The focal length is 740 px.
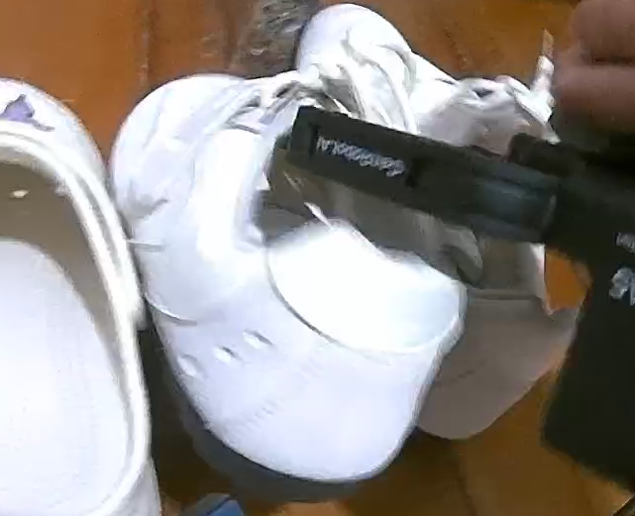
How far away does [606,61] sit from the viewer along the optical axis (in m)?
0.185

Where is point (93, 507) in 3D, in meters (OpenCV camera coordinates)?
(-0.076, 0.077, 0.225)

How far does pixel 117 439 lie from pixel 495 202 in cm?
14.8

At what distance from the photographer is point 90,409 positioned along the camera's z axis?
0.249m

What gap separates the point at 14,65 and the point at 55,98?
49 millimetres

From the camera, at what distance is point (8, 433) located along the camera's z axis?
0.768 feet

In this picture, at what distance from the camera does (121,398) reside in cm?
25.3

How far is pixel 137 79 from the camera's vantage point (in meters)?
0.476

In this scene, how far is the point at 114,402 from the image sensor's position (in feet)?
0.828

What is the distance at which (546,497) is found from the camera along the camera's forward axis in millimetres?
329

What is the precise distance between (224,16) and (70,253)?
333 millimetres

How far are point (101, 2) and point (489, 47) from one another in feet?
1.116

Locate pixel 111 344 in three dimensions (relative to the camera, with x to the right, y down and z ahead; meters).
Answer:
(-0.076, 0.029, 0.264)

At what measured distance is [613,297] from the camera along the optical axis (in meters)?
0.168

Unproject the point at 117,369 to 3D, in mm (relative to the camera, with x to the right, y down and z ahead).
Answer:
(-73, 38, 259)

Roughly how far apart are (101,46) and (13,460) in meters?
0.346

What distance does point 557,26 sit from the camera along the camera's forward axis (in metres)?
0.735
